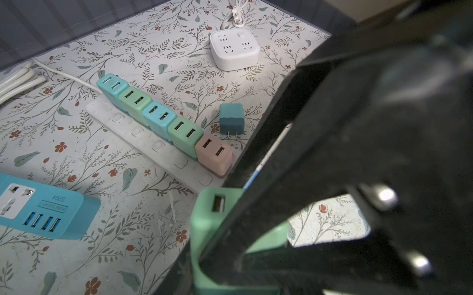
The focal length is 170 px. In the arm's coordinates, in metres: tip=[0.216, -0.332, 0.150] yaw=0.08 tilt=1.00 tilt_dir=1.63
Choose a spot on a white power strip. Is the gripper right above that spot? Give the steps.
White power strip: pixel (138, 133)
Where the gripper would land: (231, 248)
Gap right in the image ≈ -0.138 m
Gap up in the image ≈ 0.139 m
Image right, in the arm's axes = (cos(yaw), sin(yaw)) = (cos(0.08), sin(0.08)) = (0.997, 0.080)
Image up, in the arm's axes = (-sin(yaw), cos(yaw)) = (-0.080, 0.997)
Move = gap right * image right + gap up * image up = -0.138 * (0.997, 0.080) + 0.139 * (-0.080, 0.997) = (-0.149, 0.128) m
Goal = tip + move = (0.216, -0.332) + (-0.149, 0.128) = (0.067, -0.204) m
Distance to move = sqrt((-0.149)^2 + 0.128^2) = 0.196 m
Lined up (within 0.02 m)? 0.196 >= 0.02, so no
